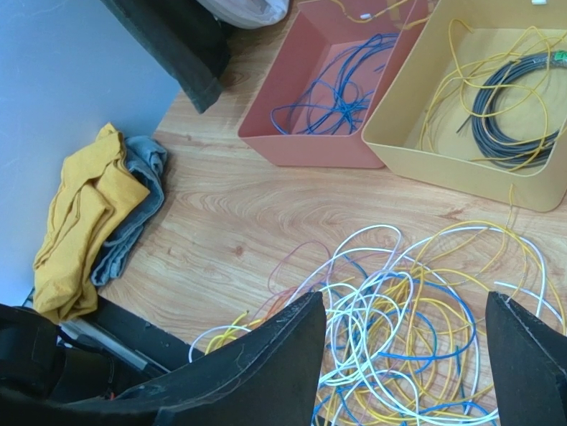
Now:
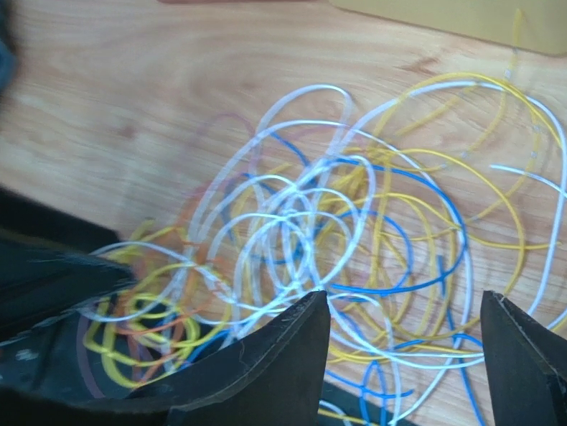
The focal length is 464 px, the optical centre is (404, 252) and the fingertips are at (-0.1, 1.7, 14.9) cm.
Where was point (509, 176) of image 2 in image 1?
[507, 290]
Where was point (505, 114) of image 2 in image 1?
[507, 249]
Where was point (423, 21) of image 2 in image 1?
[454, 186]
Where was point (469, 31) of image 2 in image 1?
[484, 194]
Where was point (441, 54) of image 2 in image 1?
[465, 208]
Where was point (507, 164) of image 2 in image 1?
[507, 282]
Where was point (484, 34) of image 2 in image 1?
[494, 196]
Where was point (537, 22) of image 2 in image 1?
[524, 191]
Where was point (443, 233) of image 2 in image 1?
[460, 329]
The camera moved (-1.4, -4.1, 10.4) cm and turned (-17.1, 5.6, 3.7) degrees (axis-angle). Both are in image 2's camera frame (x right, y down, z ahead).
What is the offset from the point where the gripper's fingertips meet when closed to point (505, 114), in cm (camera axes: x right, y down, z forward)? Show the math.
Match in image 1: (507, 249)
Lens distortion: small
Without the rotation = (507, 249) rotated by (17.1, -5.6, -3.7) degrees = (459, 102)
Disparity in x = 459 - 505 = -46 px
Pixels from centre = 459 - 404 = 55 px
Depth = (focal length × move right - pixels from centre × move ahead) / disparity = (464 × (-1.4) - 55 × 10.4) / (-46) = (-649.6 - 572) / (-46) = -1221.6 / (-46) = 26.6 cm
Right of the camera = (x - centre x) × depth / focal length = (505 - 404) × 26.6 / 464 = 5.8 cm
Down from the camera = (y - centre y) × depth / focal length = (114 - 252) × 26.6 / 464 = -7.9 cm
From the fingertips = (right, down, depth) - fingertips = (5.8, -7.9, 26.6) - (-0.1, 1.7, 14.9) = (5.9, -9.6, 11.7) cm
Between the fingers? no
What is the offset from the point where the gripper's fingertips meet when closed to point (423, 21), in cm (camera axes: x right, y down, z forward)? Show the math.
Match in image 1: (454, 186)
Lens distortion: small
Without the rotation = (454, 186) rotated by (17.1, -5.6, -3.7) degrees = (401, 33)
Disparity in x = 401 - 423 = -22 px
Pixels from centre = 401 - 404 = -3 px
Depth = (focal length × move right - pixels from centre × move ahead) / disparity = (464 × (-1.4) - (-3) × 10.4) / (-22) = (-649.6 - (-31.2)) / (-22) = -618.4 / (-22) = 28.1 cm
Right of the camera = (x - centre x) × depth / focal length = (423 - 404) × 28.1 / 464 = 1.2 cm
Down from the camera = (y - centre y) × depth / focal length = (21 - 252) × 28.1 / 464 = -14.0 cm
From the fingertips = (right, down, depth) - fingertips = (1.2, -14.0, 28.1) - (-0.1, 1.7, 14.9) = (1.3, -15.7, 13.2) cm
Between the fingers? no
